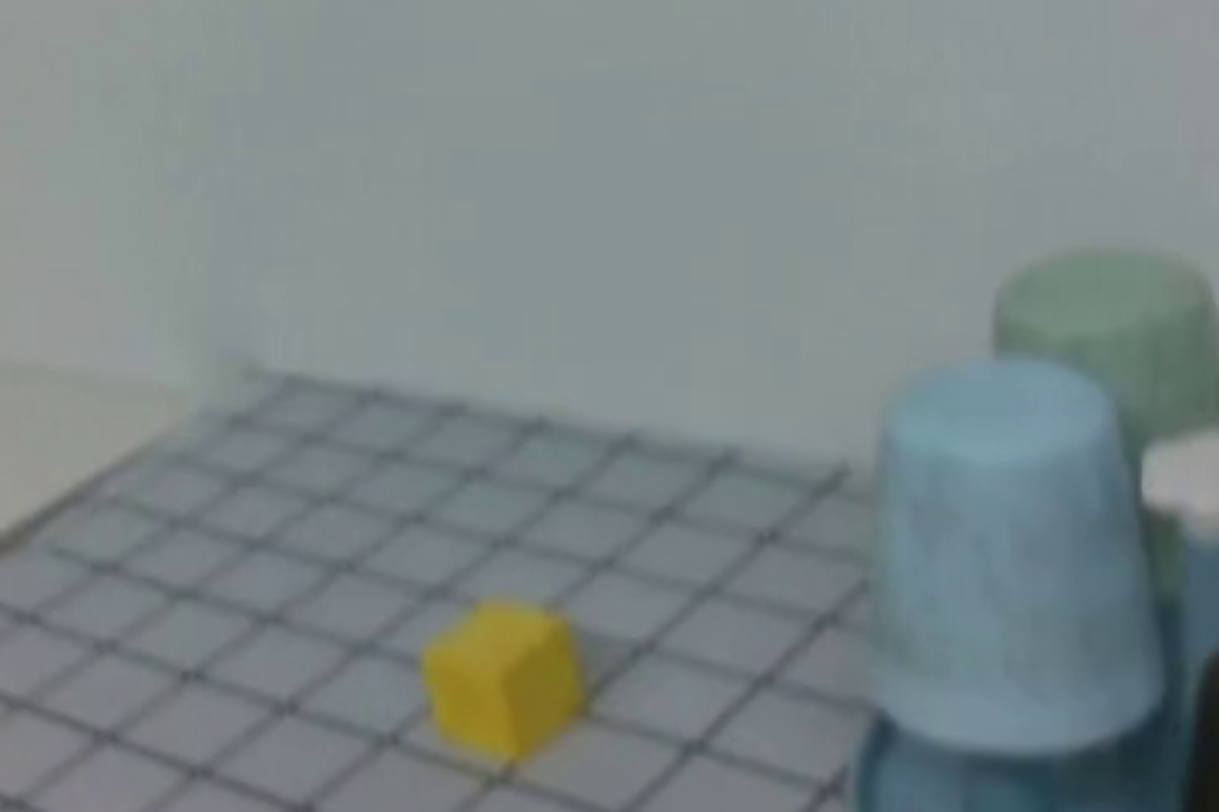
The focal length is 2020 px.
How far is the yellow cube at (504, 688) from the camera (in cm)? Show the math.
Actual span ≈ 4.5 cm
Edge pixels: (485, 602), (520, 756)
Apparent span = √((520 − 485)² + (756 − 602)²) = 158 px
Depth = focal length × actual span ÷ apparent span = 2020 × 4.5 ÷ 158 = 57.5 cm
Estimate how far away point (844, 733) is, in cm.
56.4
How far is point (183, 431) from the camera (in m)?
0.81
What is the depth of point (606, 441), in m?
0.74
